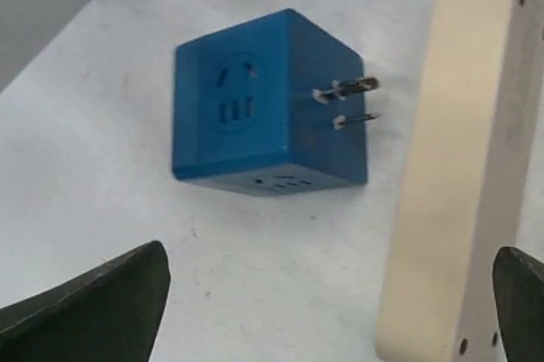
Query: Along the line the hand is pointing, how far ahead of the fingertips does the beige power strip at x=470, y=115 lie? Reply in plain English.
Result: Estimated 5.3 centimetres.
Query: The beige power strip at x=470, y=115, left of the hand or right of it? Reply in plain English.
Result: I'd say right.
